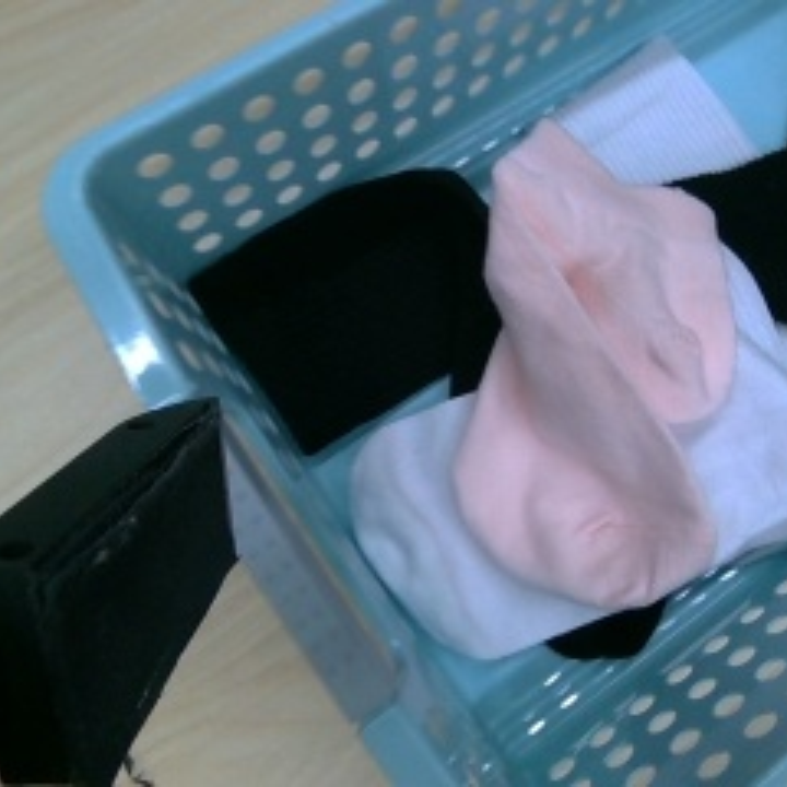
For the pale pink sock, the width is 0.072 m.
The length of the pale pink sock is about 0.123 m.
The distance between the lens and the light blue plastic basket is 0.217 m.
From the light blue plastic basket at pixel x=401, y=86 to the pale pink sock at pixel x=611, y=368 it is 0.107 m.
